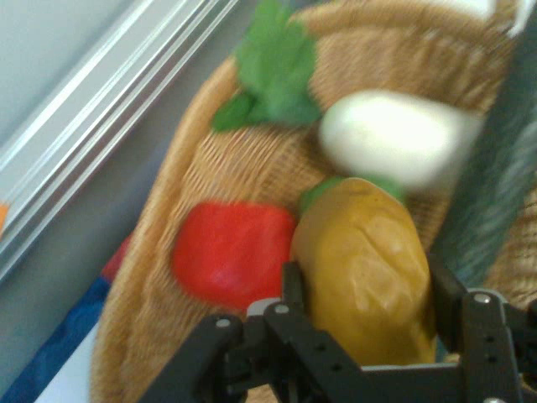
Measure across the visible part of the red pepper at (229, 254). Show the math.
Real size ≈ 6.2 cm
Edge pixels: (221, 305), (239, 203)
Apparent size = sqrt((239 - 221)^2 + (305 - 203)^2) = 104 px
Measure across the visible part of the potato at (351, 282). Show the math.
Real size ≈ 4.0 cm
Edge pixels: (308, 297), (425, 259)
Apparent size = sqrt((425 - 308)^2 + (297 - 259)^2) = 123 px
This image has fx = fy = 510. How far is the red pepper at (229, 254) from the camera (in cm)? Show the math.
Distance = focal length * real size / apparent size = 510 * 6.2 / 104 = 30.4 cm
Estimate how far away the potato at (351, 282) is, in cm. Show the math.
Distance = focal length * real size / apparent size = 510 * 4.0 / 123 = 16.6 cm
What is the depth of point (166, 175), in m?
0.309
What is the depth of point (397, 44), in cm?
35.4
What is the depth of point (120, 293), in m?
0.291
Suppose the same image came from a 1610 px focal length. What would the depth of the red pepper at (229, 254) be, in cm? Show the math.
Distance = focal length * real size / apparent size = 1610 * 6.2 / 104 = 96.0 cm
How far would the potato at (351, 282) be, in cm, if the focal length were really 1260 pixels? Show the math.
Distance = focal length * real size / apparent size = 1260 * 4.0 / 123 = 41.0 cm
